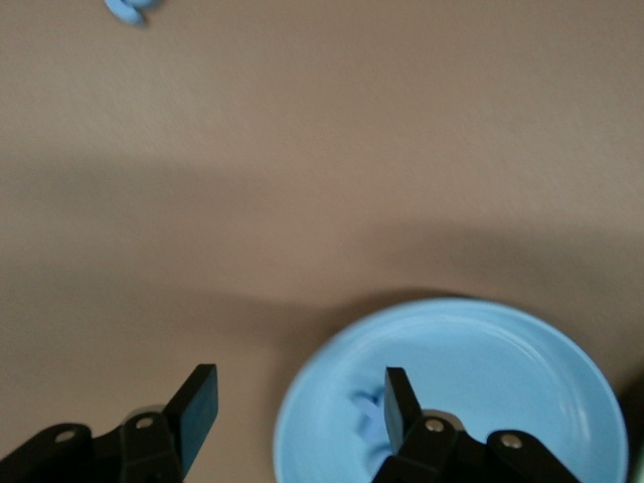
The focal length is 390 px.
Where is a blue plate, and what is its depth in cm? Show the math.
Position in the image: (484, 362)
Opposite edges: (289, 390), (611, 390)
Span in the image = 611 - 289 = 322 px
Real span ≈ 17.5 cm
Distance from the camera = focal length × real span / span in the image = 390 × 17.5 / 322 = 21.2 cm
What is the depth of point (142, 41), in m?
0.217
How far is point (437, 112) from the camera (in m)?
0.213
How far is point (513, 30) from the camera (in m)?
0.204
